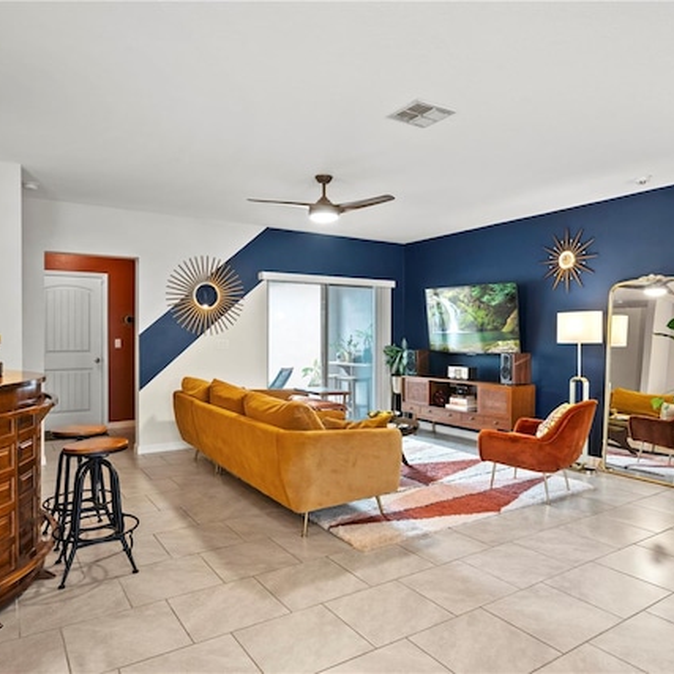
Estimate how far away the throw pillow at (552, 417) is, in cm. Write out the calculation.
Endpoints: (567, 402), (535, 436)
Actual size ~ 36.4 cm
Size in pixels = sqrt((567 - 535)**2 + (436 - 402)**2) = 47 px
Focal length ~ 560 px
Depth = focal length * actual size / size in pixels = 560 * 36.4 / 47 = 433.7 cm
